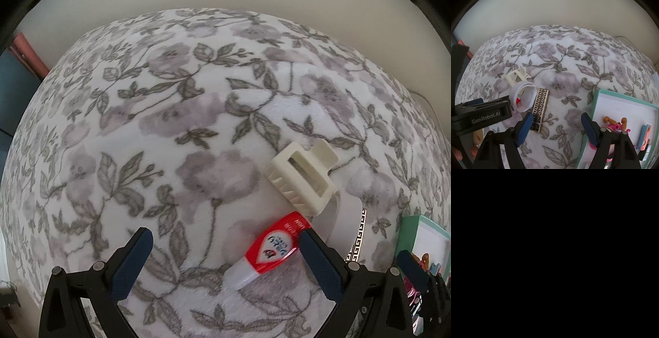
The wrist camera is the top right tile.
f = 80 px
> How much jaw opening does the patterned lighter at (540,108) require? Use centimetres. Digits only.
2.2
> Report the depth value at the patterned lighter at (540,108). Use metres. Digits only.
0.137
